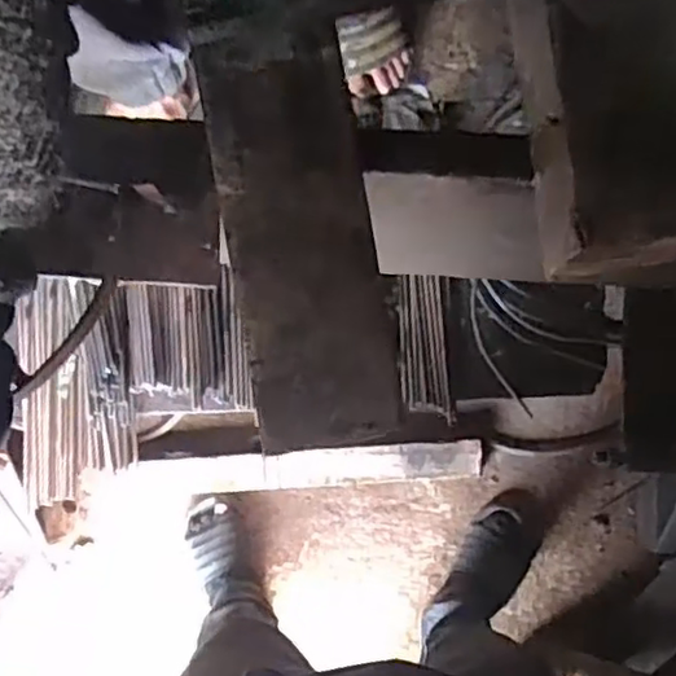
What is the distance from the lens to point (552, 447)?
4.037ft

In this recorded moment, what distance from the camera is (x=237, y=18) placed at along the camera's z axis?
0.276 metres

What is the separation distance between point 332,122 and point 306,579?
1.041m

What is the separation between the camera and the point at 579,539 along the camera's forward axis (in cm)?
121.6

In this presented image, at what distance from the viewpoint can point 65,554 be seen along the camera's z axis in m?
1.247

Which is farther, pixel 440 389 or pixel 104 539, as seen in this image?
pixel 104 539

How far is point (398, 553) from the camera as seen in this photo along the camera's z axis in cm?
121.9

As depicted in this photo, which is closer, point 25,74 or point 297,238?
point 25,74

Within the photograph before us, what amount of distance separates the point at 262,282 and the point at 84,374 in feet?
2.067

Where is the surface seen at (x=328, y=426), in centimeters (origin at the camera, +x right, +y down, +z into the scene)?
(-0.3, 3.0, 26.1)

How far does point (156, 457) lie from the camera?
4.068ft

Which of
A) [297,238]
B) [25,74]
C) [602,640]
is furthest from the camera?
[602,640]

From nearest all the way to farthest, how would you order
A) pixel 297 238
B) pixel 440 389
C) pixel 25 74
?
1. pixel 25 74
2. pixel 297 238
3. pixel 440 389

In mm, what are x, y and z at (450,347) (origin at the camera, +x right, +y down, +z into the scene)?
(120, 13, 857)

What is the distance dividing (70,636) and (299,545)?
1.383 ft

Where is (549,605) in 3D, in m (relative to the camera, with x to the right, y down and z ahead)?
(0.330, 0.416, 1.194)

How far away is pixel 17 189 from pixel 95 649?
1224 mm

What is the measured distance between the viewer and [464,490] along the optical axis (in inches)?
48.24

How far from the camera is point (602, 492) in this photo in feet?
4.016

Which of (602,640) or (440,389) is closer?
(440,389)

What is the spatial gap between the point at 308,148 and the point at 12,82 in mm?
100

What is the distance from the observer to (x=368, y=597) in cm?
121.0

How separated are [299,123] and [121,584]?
3.799 ft
